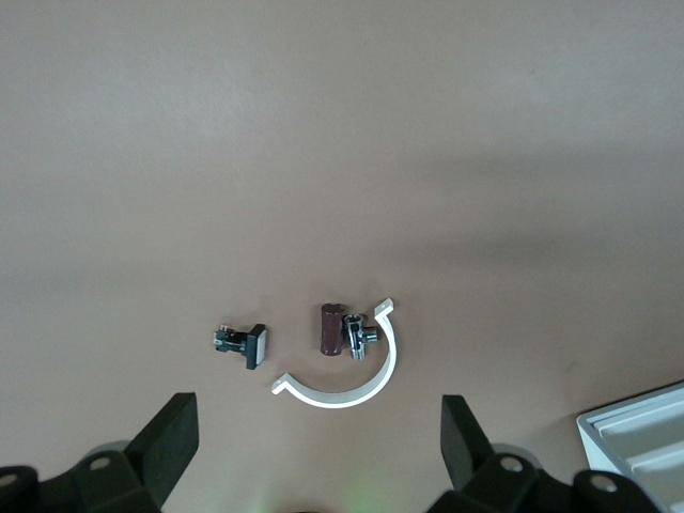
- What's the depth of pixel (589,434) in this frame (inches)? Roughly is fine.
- about 21 in
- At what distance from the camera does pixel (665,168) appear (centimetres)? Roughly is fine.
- about 48 cm
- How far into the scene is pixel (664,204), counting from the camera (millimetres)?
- about 493 mm
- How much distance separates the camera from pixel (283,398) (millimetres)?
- about 573 mm
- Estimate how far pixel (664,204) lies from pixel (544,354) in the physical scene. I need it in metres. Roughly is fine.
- about 0.23 m
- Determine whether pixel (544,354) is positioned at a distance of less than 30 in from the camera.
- yes
